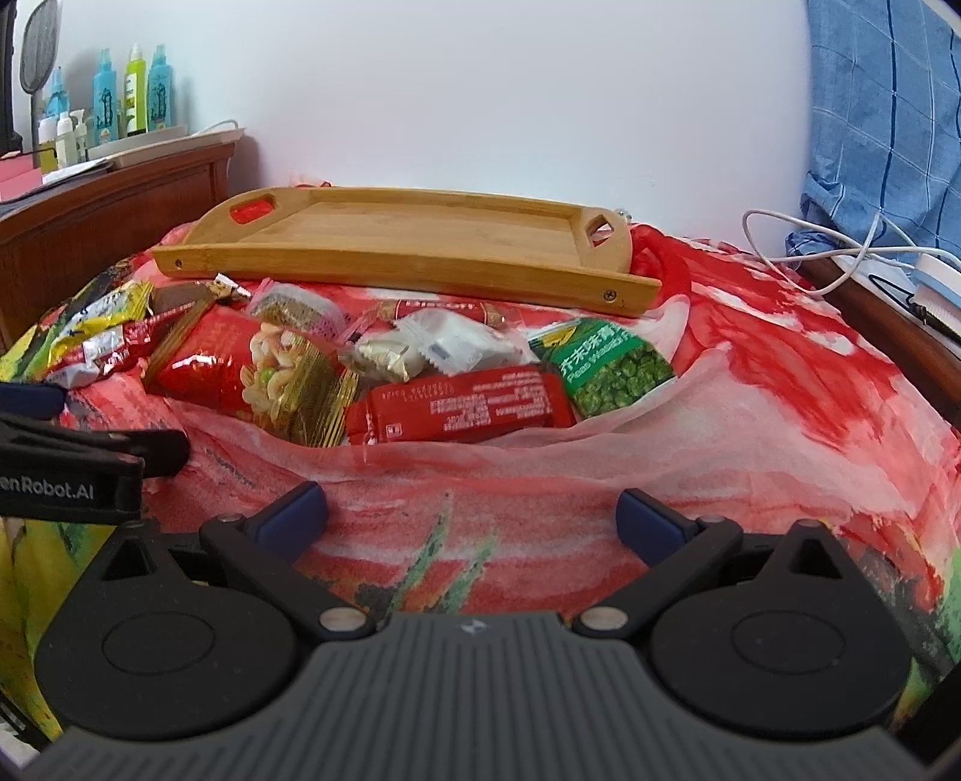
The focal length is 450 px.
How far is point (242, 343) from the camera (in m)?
0.16
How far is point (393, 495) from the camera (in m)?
0.15
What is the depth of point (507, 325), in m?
0.24
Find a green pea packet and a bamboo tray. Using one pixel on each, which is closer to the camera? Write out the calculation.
Green pea packet: pixel (608, 367), depth ≈ 18.3 cm
Bamboo tray: pixel (352, 253), depth ≈ 26.4 cm
Comparison: 18.3 < 26.4
Closer: green pea packet
